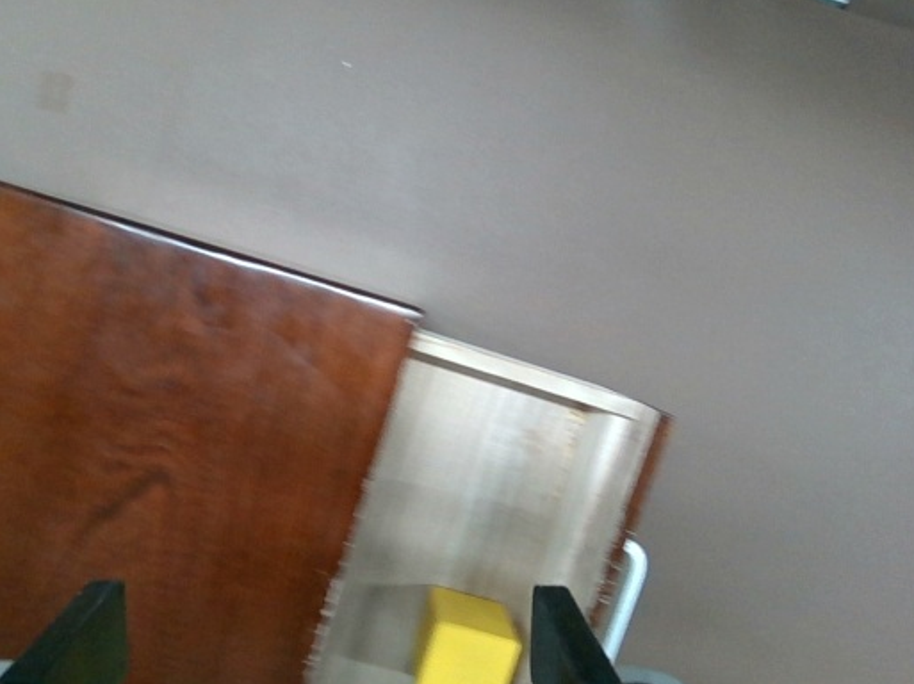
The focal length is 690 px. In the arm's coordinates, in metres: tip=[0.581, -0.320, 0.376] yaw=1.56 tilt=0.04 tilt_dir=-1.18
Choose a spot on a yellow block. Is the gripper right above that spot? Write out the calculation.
Yellow block: pixel (469, 647)
Spot straight below the gripper: (367, 430)
Offset right in the picture ≈ 0.052 m
Offset up in the picture ≈ -0.133 m
Picture right, in the arm's axes = (cos(yaw), sin(yaw)) = (cos(1.56), sin(1.56)) = (0.011, 1.000)
Picture up, in the arm's axes = (-sin(yaw), cos(yaw)) = (-1.000, 0.011)
Move = offset right · picture right + offset up · picture up = 0.052 · (0.011, 1.000) + (-0.133) · (-1.000, 0.011) = (0.134, 0.051) m
Target = tip + move = (0.581, -0.320) + (0.134, 0.051) = (0.715, -0.269) m
Length of the move = √(0.134² + 0.051²) = 0.143 m
Lined up (within 0.02 m)? 0.143 ≥ 0.02, so no
